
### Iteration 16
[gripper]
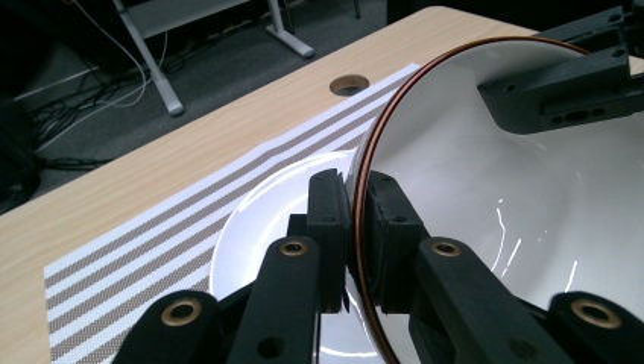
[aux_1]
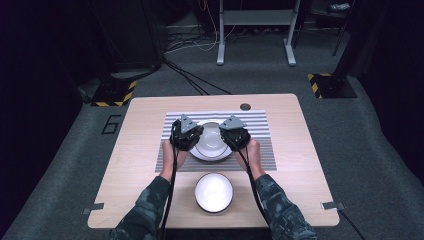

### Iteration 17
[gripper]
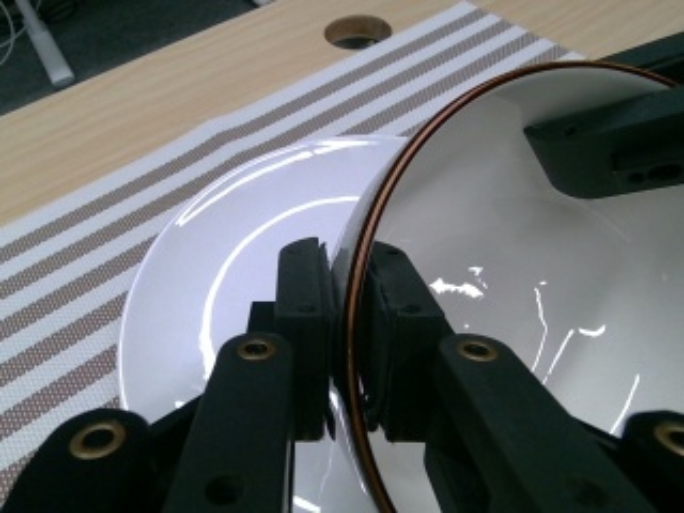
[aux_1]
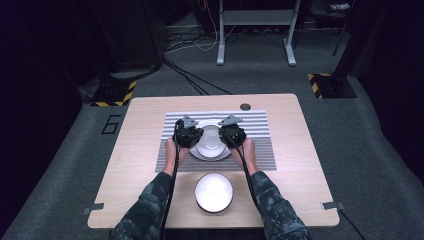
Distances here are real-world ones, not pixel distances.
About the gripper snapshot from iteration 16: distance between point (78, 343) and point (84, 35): 190 cm
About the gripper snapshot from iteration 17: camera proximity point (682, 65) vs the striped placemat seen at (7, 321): point (682, 65)
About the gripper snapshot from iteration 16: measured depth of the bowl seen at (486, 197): 14 cm
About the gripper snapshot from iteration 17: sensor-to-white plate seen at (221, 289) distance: 20 cm
